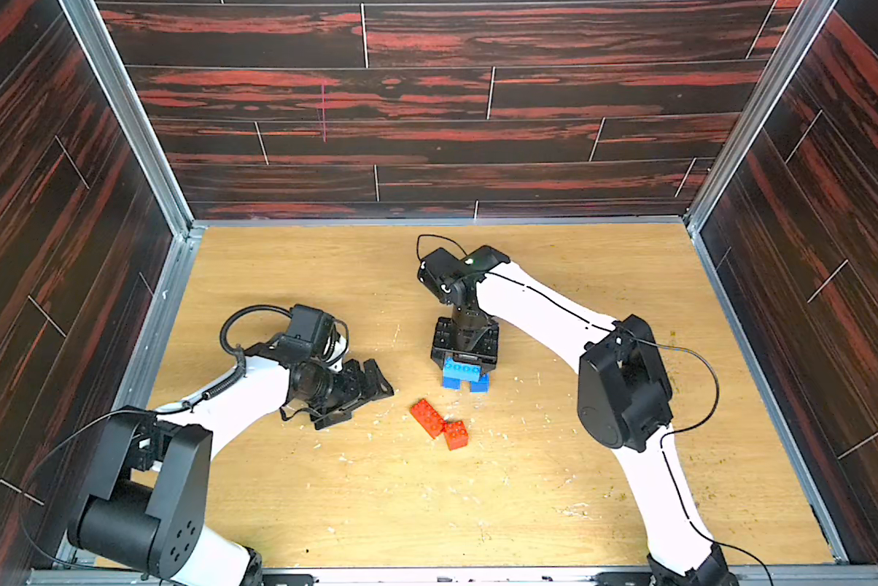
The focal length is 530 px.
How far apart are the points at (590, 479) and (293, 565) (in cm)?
48.0
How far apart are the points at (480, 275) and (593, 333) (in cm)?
16.7
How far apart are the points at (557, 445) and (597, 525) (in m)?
0.131
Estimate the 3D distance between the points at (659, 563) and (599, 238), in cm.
70.2
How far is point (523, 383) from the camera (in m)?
0.970
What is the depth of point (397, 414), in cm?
94.0
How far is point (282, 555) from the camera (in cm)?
80.4
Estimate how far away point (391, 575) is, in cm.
79.1
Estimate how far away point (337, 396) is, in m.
0.792
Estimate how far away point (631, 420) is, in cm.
58.3
